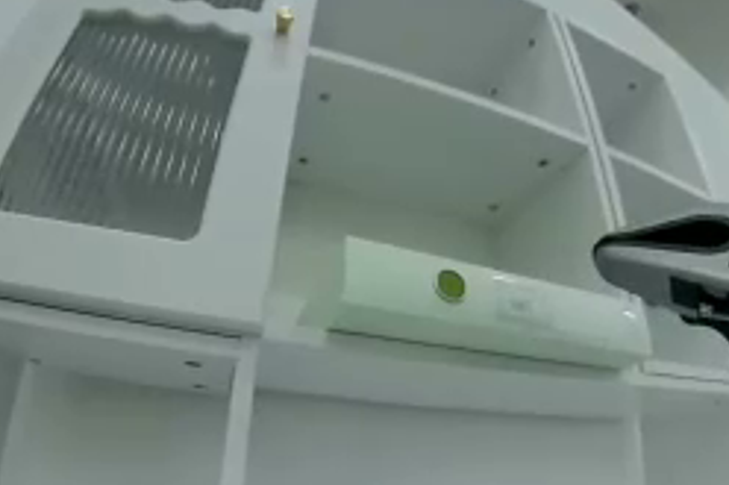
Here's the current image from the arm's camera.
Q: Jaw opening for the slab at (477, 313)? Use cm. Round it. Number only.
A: 7
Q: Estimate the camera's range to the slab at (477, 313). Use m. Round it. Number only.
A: 0.34
